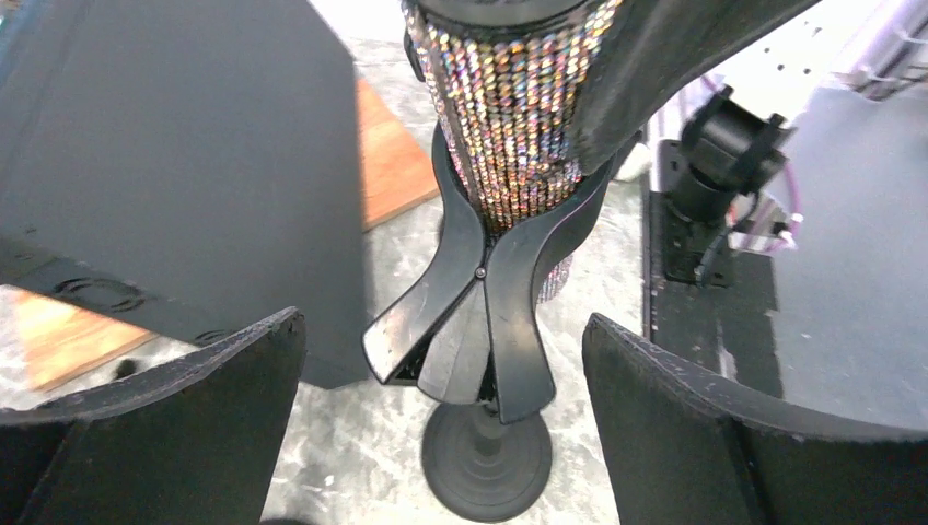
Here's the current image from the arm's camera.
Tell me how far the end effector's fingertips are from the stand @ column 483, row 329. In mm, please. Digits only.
36

